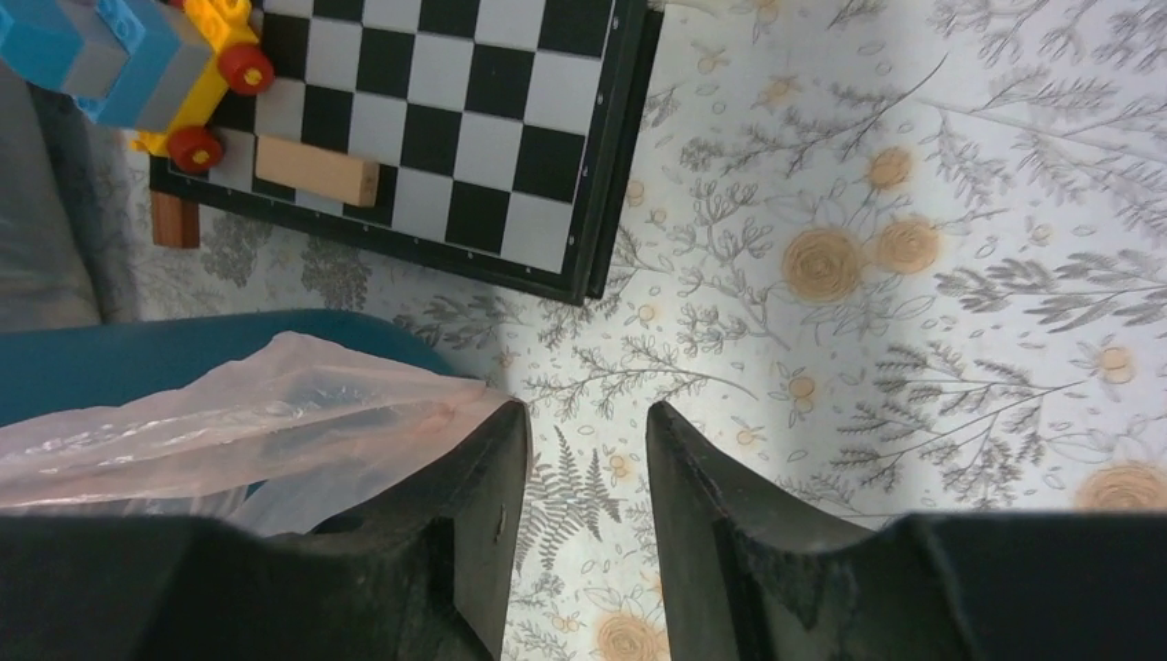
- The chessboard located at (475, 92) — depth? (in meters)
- It's about 0.312m away.
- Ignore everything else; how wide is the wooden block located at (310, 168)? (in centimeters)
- Around 2.6cm across.
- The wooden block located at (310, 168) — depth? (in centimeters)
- Roughly 33.6cm.
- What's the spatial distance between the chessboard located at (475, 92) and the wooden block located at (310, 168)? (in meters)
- It's about 0.106m.
